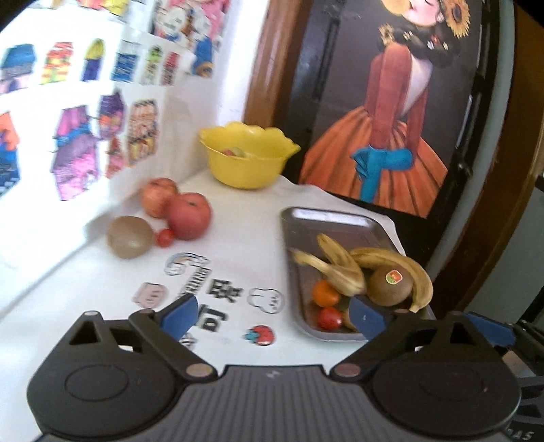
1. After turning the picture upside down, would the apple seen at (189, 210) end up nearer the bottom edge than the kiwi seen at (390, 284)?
Yes
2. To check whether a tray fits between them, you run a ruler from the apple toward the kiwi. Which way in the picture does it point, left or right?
Right
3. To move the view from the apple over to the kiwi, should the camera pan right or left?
Right
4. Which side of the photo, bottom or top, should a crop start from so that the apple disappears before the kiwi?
Top
